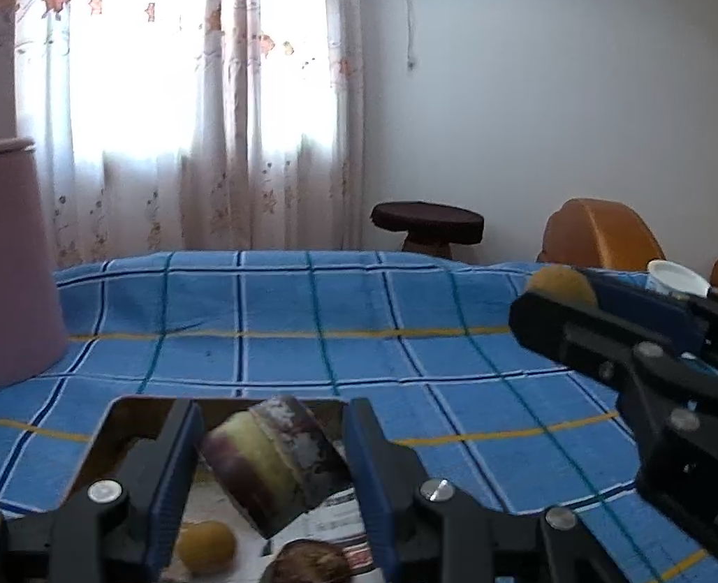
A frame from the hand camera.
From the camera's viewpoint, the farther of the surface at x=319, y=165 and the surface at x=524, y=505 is the surface at x=319, y=165.
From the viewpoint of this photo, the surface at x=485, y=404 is 33.1 centimetres away.
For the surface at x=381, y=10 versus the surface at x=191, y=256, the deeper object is the surface at x=381, y=10.
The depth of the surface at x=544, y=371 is 38.7 centimetres.
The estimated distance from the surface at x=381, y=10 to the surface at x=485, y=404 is 268.9 centimetres.
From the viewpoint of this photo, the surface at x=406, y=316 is 43.9 centimetres away.
